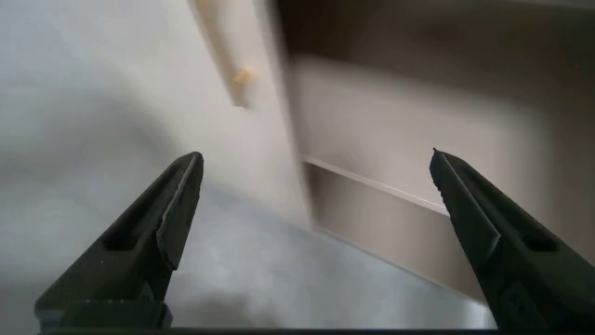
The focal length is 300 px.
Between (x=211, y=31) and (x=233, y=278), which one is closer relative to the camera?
(x=211, y=31)

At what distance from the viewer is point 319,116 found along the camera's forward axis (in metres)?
0.518

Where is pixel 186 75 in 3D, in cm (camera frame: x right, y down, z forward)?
(-15.6, -12.9, 42.8)

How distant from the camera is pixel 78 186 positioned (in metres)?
0.640

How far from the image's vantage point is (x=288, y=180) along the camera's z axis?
534 millimetres

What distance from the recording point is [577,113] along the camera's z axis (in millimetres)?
429

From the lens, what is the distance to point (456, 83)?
48.9cm

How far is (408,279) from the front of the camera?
758 millimetres

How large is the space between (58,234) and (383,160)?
0.695m

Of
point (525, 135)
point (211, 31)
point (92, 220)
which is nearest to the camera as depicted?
point (211, 31)

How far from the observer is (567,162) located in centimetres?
40.4

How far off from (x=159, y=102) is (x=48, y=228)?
0.372m

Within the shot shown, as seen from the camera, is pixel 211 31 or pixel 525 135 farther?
pixel 525 135

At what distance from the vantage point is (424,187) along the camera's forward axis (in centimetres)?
43.6

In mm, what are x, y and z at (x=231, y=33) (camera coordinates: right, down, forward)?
(-67, -137, 310)

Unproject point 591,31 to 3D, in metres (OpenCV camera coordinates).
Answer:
(0.444, -0.203, 0.451)

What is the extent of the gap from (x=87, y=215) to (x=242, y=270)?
1.315ft

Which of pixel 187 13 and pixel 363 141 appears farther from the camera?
pixel 363 141

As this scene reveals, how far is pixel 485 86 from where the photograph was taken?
477 mm

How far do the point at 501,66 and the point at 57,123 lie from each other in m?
0.785

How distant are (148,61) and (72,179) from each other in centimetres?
34.7

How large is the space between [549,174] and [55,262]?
945mm

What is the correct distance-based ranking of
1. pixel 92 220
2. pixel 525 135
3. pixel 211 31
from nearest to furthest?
1. pixel 211 31
2. pixel 525 135
3. pixel 92 220
